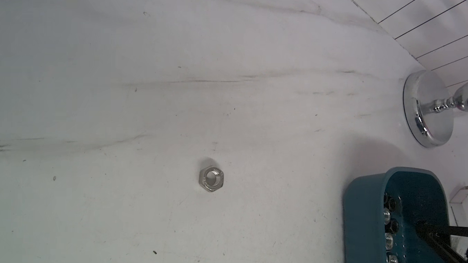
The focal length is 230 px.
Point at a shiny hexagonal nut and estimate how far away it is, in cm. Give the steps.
Location: (211, 178)
Edges: (211, 166), (211, 191)
Size in pixels = 191 - 166 = 25 px
Physical size ≈ 2.5 cm
Depth = focal length × physical size / size in pixels = 230 × 2.5 / 25 = 23.0 cm
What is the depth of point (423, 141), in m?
0.448
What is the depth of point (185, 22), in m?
0.258
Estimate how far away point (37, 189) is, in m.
0.182
